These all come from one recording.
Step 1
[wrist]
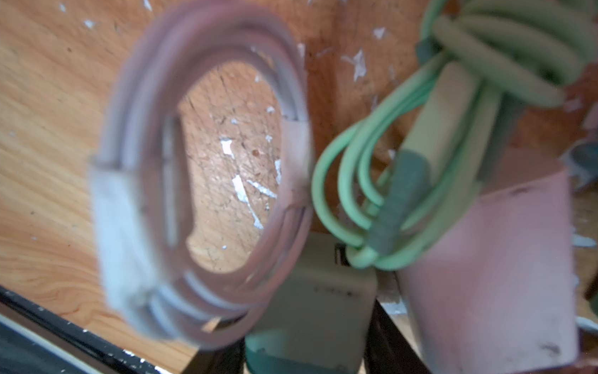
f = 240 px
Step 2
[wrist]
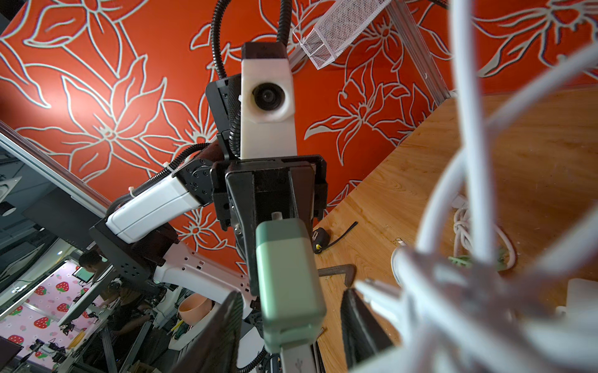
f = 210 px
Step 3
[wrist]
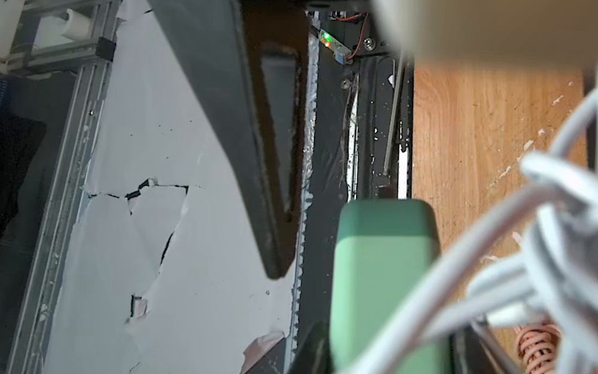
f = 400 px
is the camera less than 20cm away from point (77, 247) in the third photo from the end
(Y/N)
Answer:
Y
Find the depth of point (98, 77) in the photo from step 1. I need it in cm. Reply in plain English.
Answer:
From where the picture was taken, point (98, 77) in the photo from step 1 is about 8.8cm away.
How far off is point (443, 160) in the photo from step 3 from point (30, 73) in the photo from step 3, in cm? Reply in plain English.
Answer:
The real-world distance between point (30, 73) in the photo from step 3 and point (443, 160) in the photo from step 3 is approximately 76.2cm.
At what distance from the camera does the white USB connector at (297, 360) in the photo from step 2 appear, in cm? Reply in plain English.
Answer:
Measured from the camera, the white USB connector at (297, 360) in the photo from step 2 is 9.1cm away.
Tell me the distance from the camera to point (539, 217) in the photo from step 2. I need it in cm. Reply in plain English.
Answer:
The z-distance from the camera to point (539, 217) in the photo from step 2 is 32.2cm.
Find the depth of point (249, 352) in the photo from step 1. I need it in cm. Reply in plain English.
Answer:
The z-distance from the camera to point (249, 352) in the photo from step 1 is 8.1cm.
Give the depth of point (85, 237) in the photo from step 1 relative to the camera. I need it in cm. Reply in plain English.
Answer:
From the lens, point (85, 237) in the photo from step 1 is about 11.4cm away.
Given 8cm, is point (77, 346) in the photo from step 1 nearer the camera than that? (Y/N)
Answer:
N
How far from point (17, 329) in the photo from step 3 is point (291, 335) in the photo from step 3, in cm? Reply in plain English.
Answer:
As the crow flies, point (291, 335) in the photo from step 3 to point (17, 329) in the photo from step 3 is 45.9cm.
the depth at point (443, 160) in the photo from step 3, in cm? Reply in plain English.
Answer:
From the look of it, point (443, 160) in the photo from step 3 is 38.3cm from the camera.
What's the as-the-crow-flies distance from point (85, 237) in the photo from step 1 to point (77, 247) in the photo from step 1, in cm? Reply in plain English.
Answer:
Straight-line distance, point (85, 237) in the photo from step 1 to point (77, 247) in the photo from step 1: 0.8cm.
